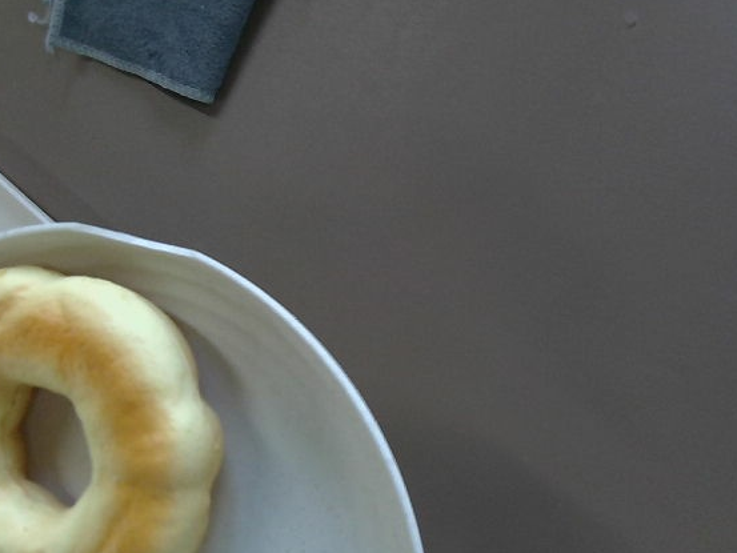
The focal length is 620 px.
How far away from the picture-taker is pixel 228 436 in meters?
0.20

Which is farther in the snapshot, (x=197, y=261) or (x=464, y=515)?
(x=464, y=515)

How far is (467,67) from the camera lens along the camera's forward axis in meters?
0.29

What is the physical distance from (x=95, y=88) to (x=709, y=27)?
1.059ft

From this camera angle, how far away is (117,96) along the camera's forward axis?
359 millimetres

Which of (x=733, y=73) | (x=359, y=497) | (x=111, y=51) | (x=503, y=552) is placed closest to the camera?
(x=359, y=497)

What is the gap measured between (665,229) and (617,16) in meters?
0.10

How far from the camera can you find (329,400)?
0.19 m

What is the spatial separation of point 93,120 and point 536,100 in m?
0.25

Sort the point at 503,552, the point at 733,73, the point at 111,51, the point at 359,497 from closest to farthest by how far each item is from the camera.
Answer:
the point at 359,497 → the point at 733,73 → the point at 503,552 → the point at 111,51

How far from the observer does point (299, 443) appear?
0.636 ft

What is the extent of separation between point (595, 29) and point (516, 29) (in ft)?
0.11

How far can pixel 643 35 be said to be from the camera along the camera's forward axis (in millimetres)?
269

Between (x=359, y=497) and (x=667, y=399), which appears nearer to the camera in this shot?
(x=359, y=497)

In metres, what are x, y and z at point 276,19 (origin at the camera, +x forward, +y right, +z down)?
(0.325, -0.048, -0.135)

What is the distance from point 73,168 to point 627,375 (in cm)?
32.6

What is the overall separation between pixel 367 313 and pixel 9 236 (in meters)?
0.17

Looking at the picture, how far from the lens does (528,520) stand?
292mm

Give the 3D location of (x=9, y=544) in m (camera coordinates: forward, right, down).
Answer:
(0.183, -0.107, 0.080)

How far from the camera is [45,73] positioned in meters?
0.38

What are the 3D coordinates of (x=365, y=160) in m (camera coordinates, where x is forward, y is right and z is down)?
(0.312, -0.001, -0.059)

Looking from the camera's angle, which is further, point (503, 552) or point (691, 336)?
point (503, 552)

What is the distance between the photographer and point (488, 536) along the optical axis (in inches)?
11.74
